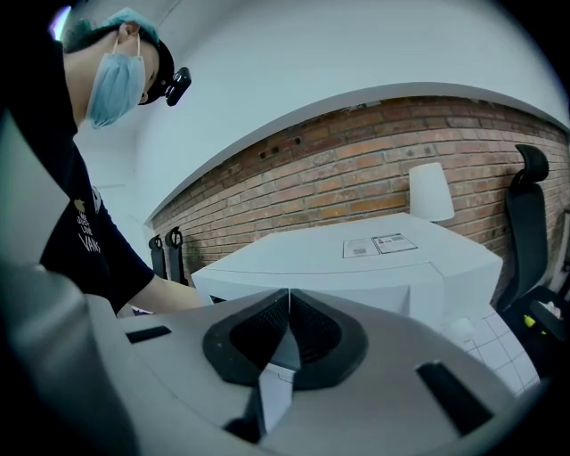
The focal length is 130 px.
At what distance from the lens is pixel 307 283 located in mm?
127

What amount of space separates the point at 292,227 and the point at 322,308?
0.580m

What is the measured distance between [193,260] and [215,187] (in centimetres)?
82.4

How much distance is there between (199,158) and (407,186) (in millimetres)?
1029

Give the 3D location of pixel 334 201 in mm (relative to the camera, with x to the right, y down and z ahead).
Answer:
(195, -98, 552)

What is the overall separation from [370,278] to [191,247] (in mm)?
1445

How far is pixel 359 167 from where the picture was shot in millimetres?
484

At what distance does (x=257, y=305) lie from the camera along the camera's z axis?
77mm

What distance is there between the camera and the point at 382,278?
0.100 m

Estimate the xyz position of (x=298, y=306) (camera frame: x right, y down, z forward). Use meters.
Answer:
(0.008, 0.062, 0.092)

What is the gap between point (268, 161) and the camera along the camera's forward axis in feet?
2.080

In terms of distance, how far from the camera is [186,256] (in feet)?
3.965

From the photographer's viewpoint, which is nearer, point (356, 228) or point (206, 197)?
point (356, 228)

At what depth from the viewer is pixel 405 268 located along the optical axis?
0.323ft

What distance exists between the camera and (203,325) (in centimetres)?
5.2

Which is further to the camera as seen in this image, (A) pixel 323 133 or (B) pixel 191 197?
(B) pixel 191 197

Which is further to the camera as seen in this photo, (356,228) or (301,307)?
(356,228)
